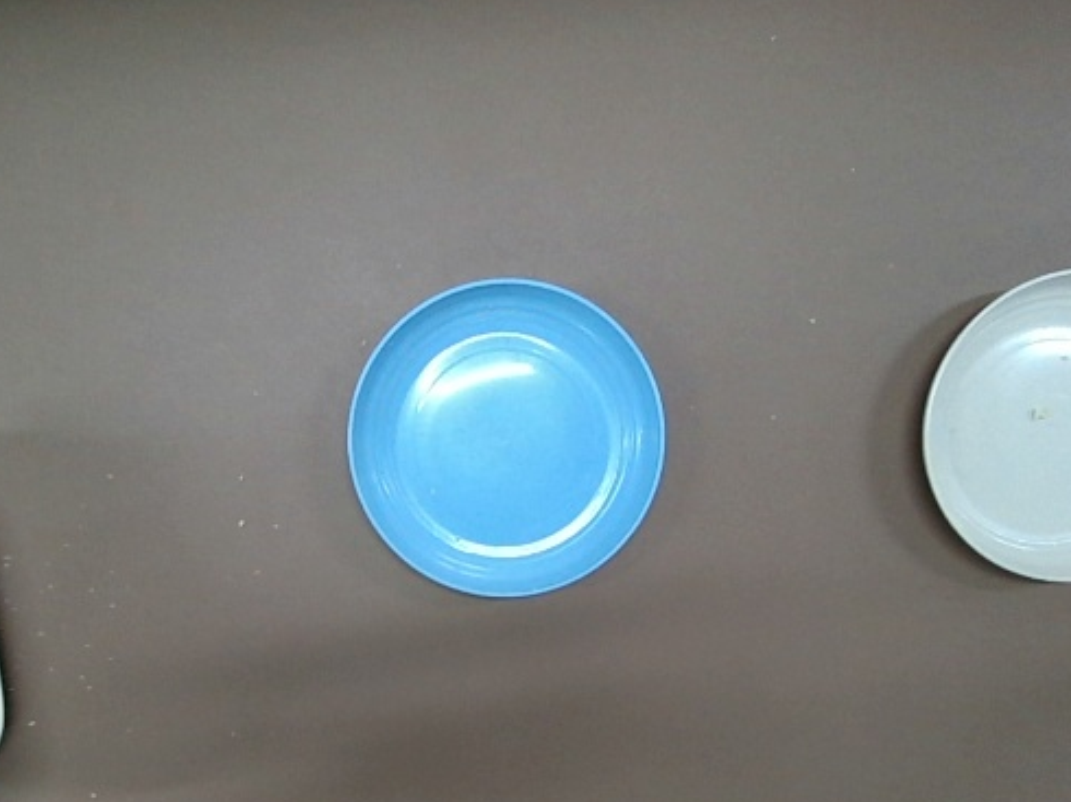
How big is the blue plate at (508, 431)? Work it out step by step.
Actual size ≈ 19.8 cm
Edges: (505, 280), (505, 595)
Size in pixels = 595 − 280 = 315 px
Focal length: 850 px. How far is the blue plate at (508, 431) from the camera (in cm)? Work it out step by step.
Depth = focal length × actual size ÷ size in pixels = 850 × 19.8 ÷ 315 = 53.4 cm
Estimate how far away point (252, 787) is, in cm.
57.6
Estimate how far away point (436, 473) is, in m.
0.547
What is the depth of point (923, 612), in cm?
56.7
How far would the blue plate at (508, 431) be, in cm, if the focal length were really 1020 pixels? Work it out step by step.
Depth = focal length × actual size ÷ size in pixels = 1020 × 19.8 ÷ 315 = 64.1 cm
